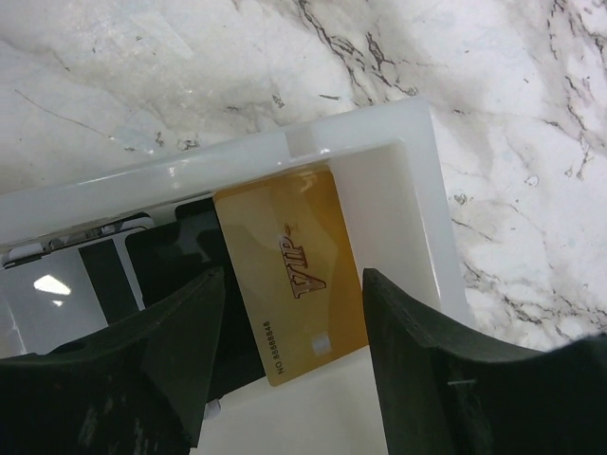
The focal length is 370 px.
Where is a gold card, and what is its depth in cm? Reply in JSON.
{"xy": [283, 225], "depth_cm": 17.4}
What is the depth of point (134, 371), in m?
0.073
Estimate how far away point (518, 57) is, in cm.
17.7
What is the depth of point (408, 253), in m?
0.190
